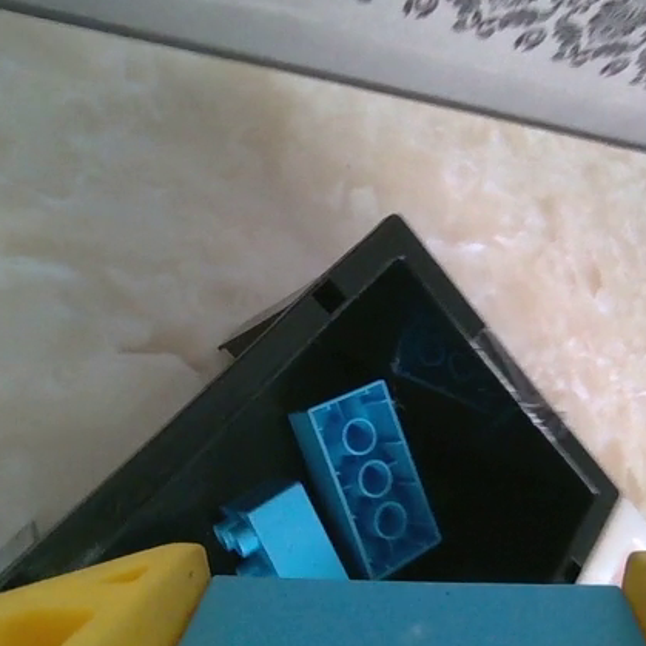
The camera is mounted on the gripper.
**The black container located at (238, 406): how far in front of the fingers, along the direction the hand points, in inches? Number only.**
2.0

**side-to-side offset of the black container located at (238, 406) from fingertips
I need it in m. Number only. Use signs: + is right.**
-0.041

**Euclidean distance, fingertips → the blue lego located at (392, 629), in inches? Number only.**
0.6

